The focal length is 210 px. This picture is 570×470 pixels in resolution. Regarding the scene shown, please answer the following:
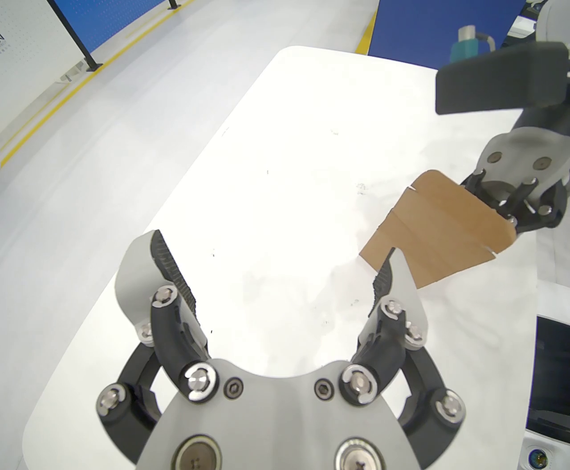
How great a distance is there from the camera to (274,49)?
5.897 feet

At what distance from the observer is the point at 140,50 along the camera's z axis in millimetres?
1986

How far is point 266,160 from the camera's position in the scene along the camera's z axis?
0.40 m

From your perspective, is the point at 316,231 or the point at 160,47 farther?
the point at 160,47

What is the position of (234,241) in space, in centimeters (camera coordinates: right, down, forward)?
(-6.6, 0.1, 33.6)

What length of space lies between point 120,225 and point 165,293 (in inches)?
55.80

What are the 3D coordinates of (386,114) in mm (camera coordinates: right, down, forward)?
(225, -258, 424)

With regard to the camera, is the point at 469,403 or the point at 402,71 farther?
the point at 402,71

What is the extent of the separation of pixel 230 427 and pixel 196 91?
6.928 ft

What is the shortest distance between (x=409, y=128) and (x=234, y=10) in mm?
3024

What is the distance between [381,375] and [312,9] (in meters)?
3.22

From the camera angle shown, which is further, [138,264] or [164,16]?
[164,16]

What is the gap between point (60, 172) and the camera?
4.586ft

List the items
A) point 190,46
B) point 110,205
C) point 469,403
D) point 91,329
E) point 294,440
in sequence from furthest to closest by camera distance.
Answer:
point 190,46 → point 110,205 → point 91,329 → point 469,403 → point 294,440

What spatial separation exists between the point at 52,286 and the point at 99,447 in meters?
1.32

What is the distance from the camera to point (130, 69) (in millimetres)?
1860

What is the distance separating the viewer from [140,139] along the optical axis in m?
1.47

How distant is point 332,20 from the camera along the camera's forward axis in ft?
6.42

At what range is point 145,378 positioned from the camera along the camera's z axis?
0.08 m

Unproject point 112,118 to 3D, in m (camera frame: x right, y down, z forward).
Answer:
(-1.295, -0.962, 1.589)

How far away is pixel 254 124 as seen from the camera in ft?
1.44

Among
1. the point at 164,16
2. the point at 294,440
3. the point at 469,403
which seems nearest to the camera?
the point at 294,440

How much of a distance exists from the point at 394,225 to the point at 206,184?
312 mm
